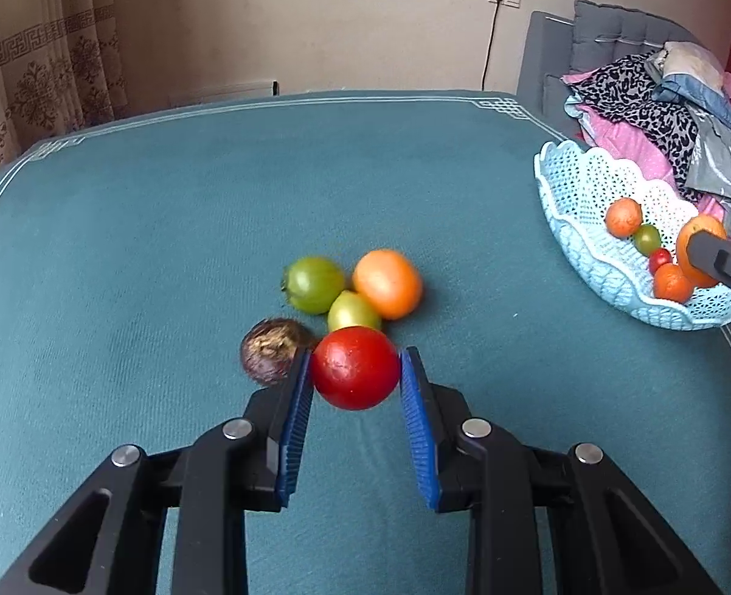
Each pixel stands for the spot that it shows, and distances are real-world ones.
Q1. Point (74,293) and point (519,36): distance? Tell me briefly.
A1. The straight-line distance between point (74,293) and point (519,36) is 1857 mm.

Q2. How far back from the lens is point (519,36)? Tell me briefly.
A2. The z-distance from the camera to point (519,36) is 1306 mm.

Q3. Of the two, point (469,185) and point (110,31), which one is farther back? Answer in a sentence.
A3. Of point (469,185) and point (110,31), the one sitting further away is point (110,31).

